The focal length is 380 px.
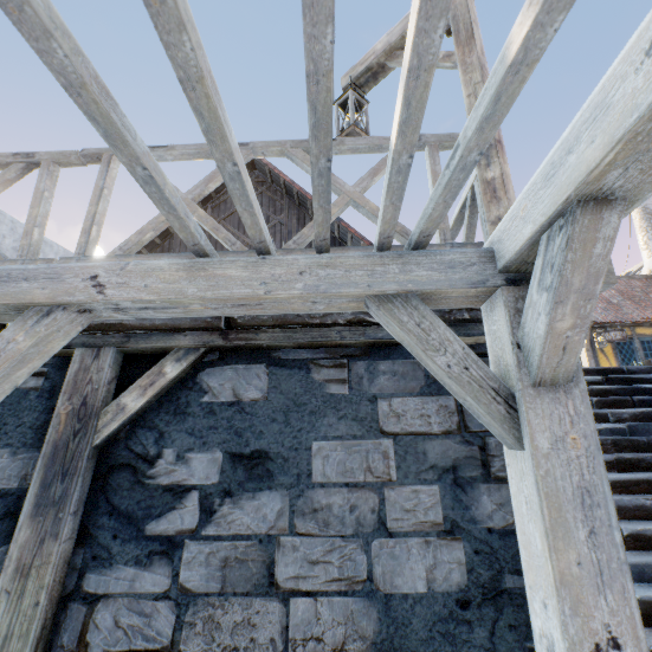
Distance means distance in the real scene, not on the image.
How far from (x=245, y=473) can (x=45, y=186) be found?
8.67ft

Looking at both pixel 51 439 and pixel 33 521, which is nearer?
pixel 33 521

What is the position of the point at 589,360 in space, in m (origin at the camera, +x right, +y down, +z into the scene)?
(9.59, 1.23, 13.74)

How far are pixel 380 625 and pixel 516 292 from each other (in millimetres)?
1694

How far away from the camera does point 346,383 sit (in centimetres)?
241

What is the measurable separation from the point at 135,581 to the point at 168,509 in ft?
1.14

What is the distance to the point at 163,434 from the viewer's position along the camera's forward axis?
232 centimetres

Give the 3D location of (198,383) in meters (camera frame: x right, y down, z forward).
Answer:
(-0.82, 0.37, 2.46)

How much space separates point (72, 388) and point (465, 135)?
8.26ft

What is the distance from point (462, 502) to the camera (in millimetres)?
2079

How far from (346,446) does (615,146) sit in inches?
72.7

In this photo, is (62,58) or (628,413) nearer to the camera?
(62,58)

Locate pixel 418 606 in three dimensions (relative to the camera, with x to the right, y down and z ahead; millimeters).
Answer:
(452, 1369, 1883)

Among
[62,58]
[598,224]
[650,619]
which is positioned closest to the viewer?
[62,58]

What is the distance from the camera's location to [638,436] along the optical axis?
473 cm

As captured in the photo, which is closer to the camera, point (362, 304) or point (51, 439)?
point (362, 304)

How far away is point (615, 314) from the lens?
14414 mm

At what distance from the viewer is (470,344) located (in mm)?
2495

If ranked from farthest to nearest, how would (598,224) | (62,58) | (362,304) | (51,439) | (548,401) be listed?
1. (51,439)
2. (362,304)
3. (548,401)
4. (598,224)
5. (62,58)

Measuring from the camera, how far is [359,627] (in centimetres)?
186

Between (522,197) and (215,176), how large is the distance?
7.32ft

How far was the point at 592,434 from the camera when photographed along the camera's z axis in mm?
1433

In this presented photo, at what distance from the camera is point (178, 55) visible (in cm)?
82
